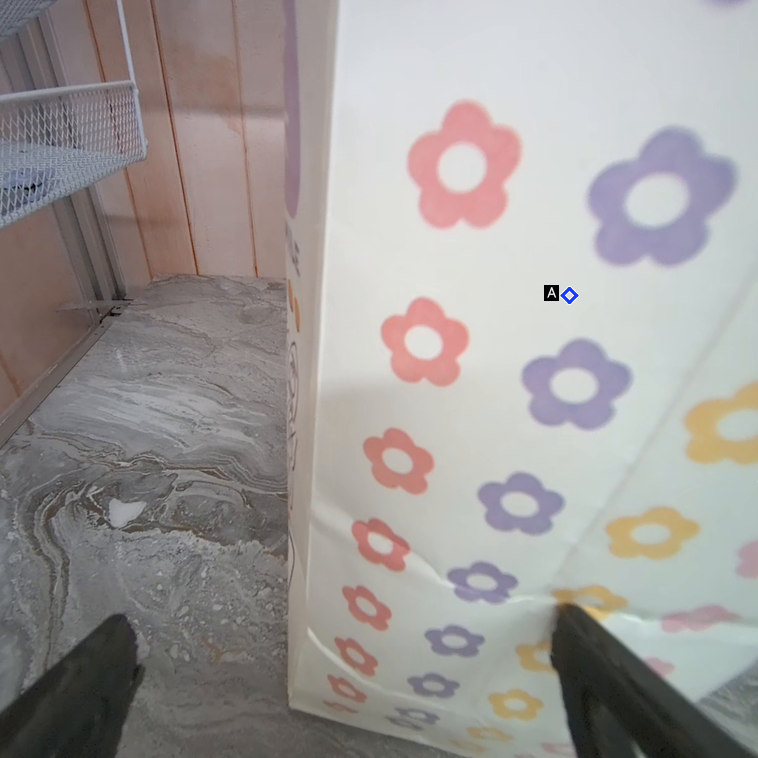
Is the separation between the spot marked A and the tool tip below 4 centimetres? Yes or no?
No
